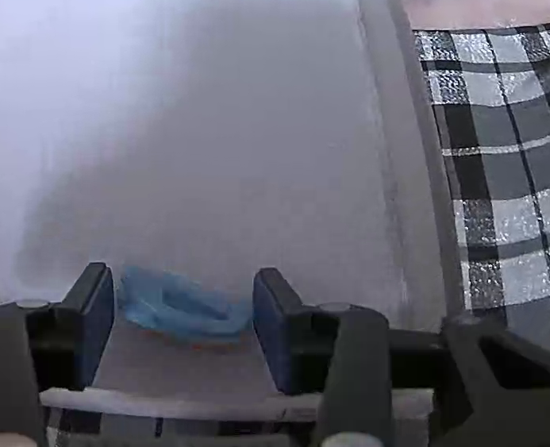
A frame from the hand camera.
Query: Let me know the depth of the spot at pixel [163, 136]. In centimetres, please. Roughly is fine. Leave out the unit.
Result: 21
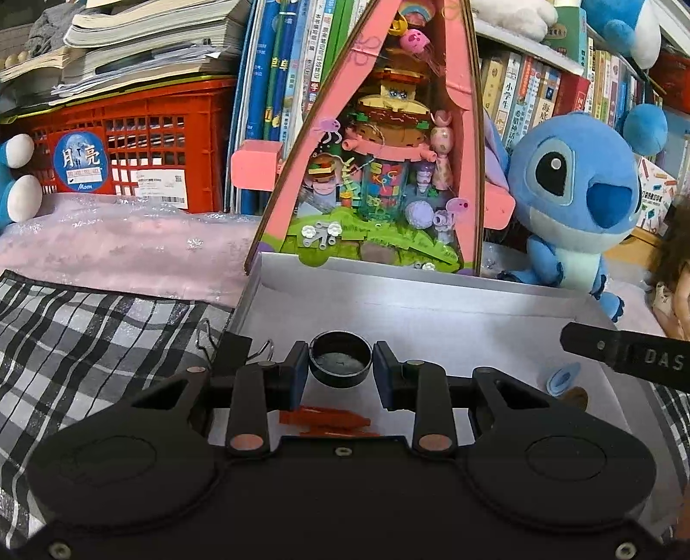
Query: Let me know the depth of the spot at pixel [586, 315]. In centimetres, please. Roughly is fine. Leave out the unit.
Result: 24
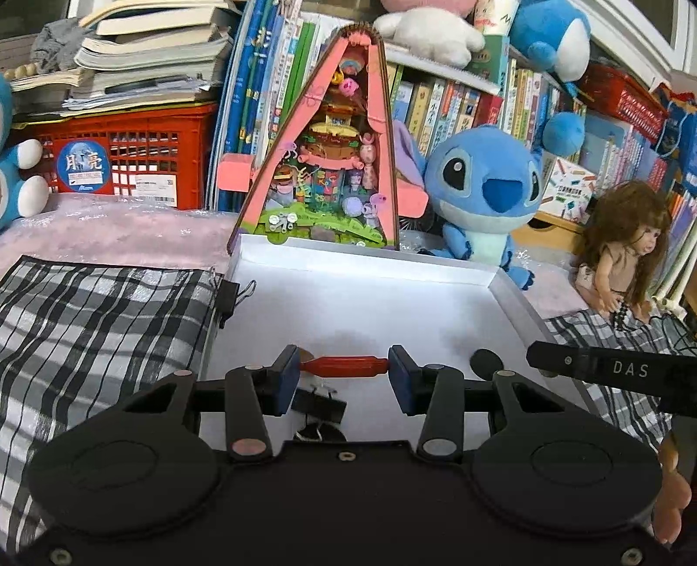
Query: Let me know the depth of the spot at pixel [270, 389]. In centimetres, please. Roughly is fine. Leave out the unit.
Result: 10
